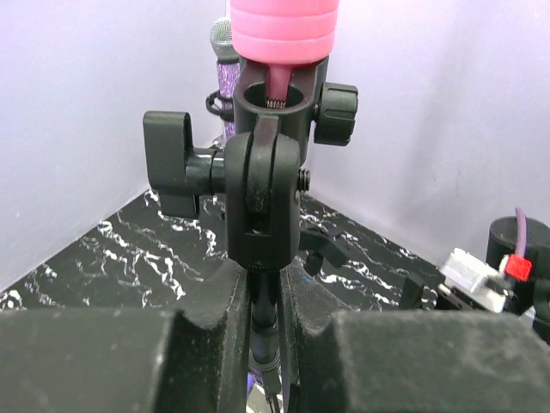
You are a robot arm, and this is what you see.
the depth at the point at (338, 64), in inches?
~25.4 in
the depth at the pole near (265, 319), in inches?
~4.7 in
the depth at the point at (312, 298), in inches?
~3.3 in
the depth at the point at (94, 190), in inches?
~26.9 in
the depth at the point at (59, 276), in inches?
~25.0 in
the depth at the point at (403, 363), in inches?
~1.2 in
